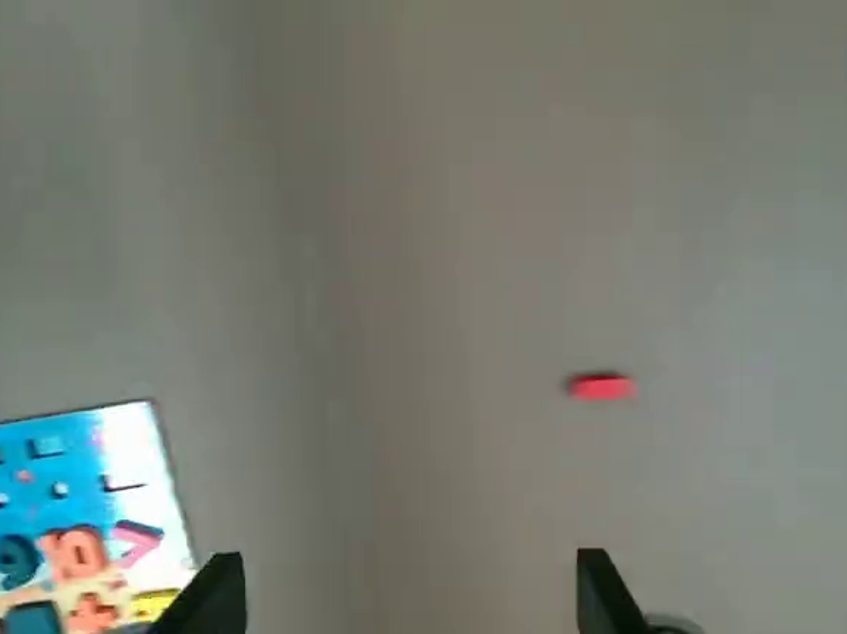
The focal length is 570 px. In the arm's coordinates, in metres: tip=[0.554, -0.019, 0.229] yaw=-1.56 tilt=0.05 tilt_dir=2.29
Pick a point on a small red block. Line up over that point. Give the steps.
Small red block: pixel (593, 388)
Spot straight below the gripper: (448, 385)
Gap right in the picture: about 0.094 m
Gap up in the picture: about 0.000 m
Picture right, in the arm's axes = (cos(yaw), sin(yaw)) = (cos(-1.56), sin(-1.56)) = (0.011, -1.000)
Picture up, in the arm's axes = (-sin(yaw), cos(yaw)) = (1.000, 0.011)
Move = gap right * picture right + gap up * picture up = 0.094 * (0.011, -1.000) + 0.000 * (1.000, 0.011) = (0.001, -0.094) m
New position = tip + move = (0.554, -0.019) + (0.001, -0.094) = (0.555, -0.113) m
Length of the move = sqrt(0.001^2 + (-0.094)^2) = 0.094 m
Lined up before the move (within 0.02 m)? 0.094 >= 0.02, so no
